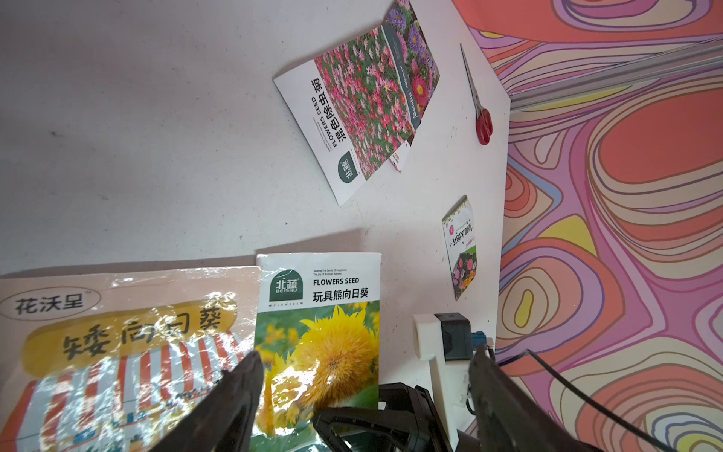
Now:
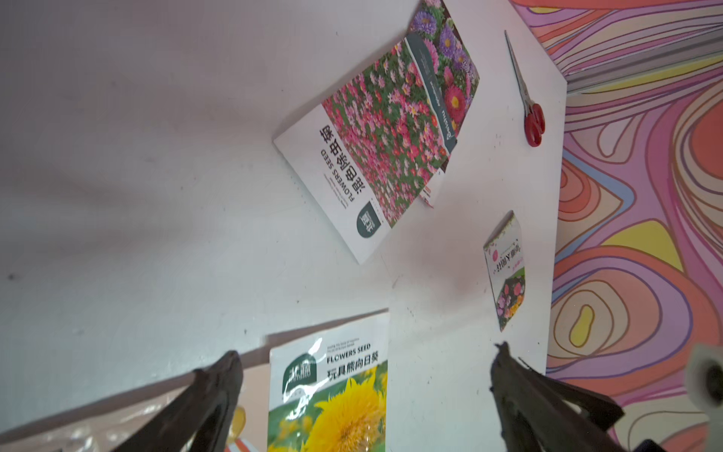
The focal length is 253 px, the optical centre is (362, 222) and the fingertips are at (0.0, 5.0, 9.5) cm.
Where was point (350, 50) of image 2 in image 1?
[337, 23]
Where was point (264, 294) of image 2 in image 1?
[258, 208]
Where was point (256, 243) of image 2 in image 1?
[254, 161]
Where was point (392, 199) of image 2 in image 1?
[367, 155]
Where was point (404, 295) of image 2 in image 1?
[375, 244]
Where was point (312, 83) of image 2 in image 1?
[307, 42]
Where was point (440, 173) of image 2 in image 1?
[407, 145]
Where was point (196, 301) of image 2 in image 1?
[200, 198]
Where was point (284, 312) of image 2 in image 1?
[274, 229]
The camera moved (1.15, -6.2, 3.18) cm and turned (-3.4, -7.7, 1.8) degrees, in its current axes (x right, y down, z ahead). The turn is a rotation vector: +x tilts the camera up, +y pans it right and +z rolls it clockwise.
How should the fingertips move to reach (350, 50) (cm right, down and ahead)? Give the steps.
In image 1: (337, 23)
Lens distortion: small, but non-square pixels can throw off triangulation
Depth by eye ~ 19.1 cm
Right of the camera ~ -1.0 cm
Down from the camera ~ -12.2 cm
From the fingertips = (right, down, depth) - fingertips = (-1.0, -12.2, 19.1) - (0.0, 5.0, 9.5) = (-1.0, -17.2, 9.6) cm
Would the fingertips close on that exact spot? no
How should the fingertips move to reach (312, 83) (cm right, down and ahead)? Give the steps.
In image 1: (307, 42)
Lens distortion: small, but non-square pixels can throw off triangulation
Depth by eye ~ 17.4 cm
Right of the camera ~ -3.5 cm
Down from the camera ~ -8.9 cm
From the fingertips = (right, down, depth) - fingertips = (-3.5, -8.9, 17.4) - (0.0, 5.0, 9.5) = (-3.5, -13.9, 7.9) cm
Would the fingertips close on that exact spot? no
